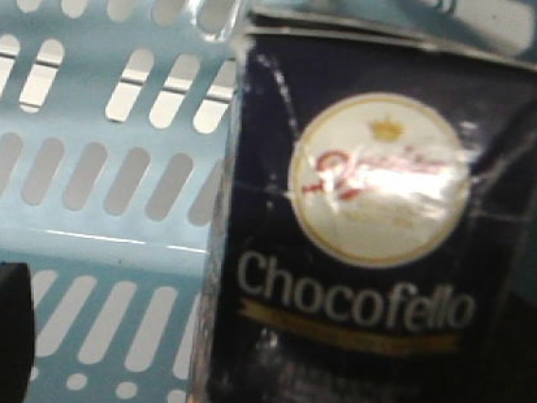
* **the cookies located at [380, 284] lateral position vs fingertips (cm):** 1.9 right
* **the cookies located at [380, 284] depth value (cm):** 8.0
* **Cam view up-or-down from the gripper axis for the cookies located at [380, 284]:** up
